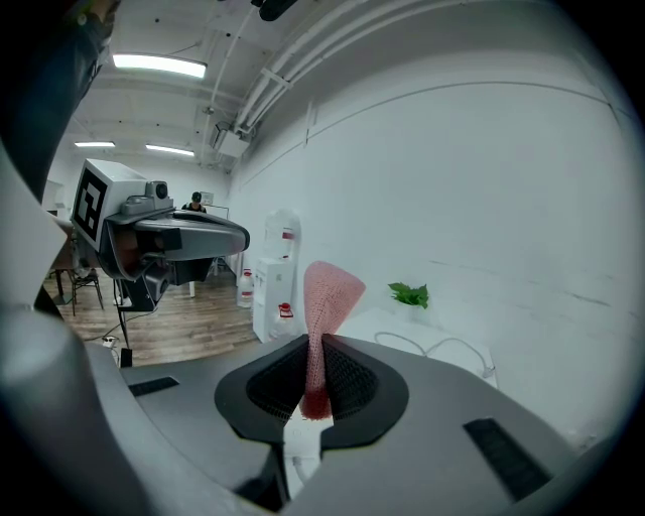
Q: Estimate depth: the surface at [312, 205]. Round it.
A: Depth: 133 centimetres.
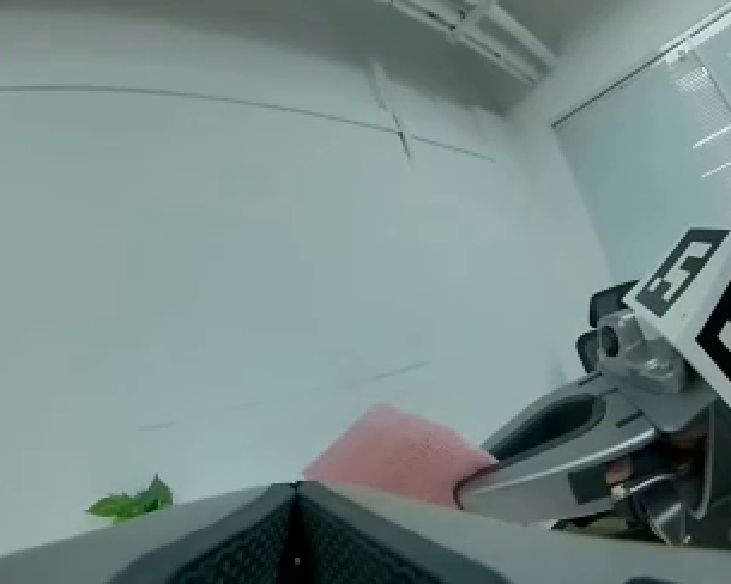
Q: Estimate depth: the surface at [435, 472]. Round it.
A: Depth: 19 centimetres.
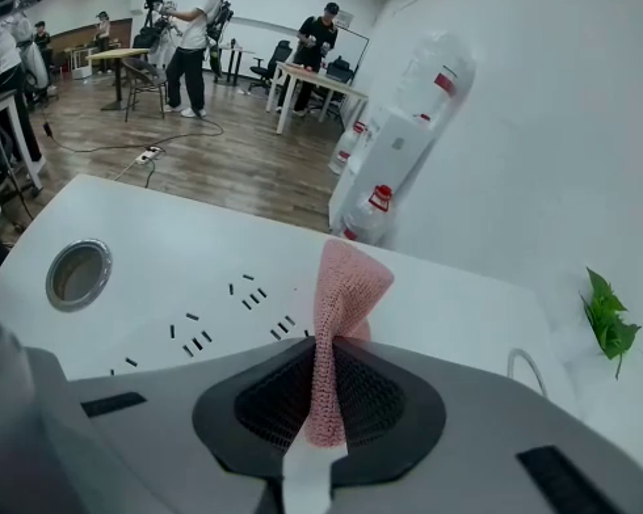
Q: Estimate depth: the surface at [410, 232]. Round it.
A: Depth: 100 centimetres.
